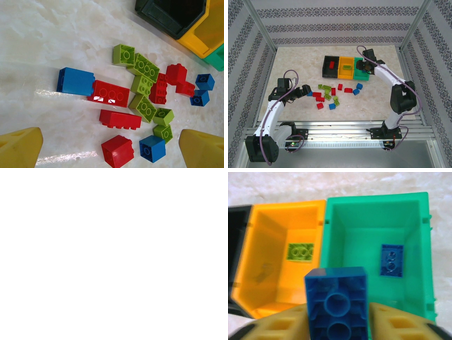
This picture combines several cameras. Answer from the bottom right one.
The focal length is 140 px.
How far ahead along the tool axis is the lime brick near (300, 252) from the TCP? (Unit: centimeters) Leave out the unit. 14.9
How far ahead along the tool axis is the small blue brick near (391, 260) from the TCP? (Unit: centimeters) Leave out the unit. 11.0
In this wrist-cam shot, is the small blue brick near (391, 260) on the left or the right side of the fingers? right
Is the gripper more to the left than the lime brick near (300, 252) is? No.
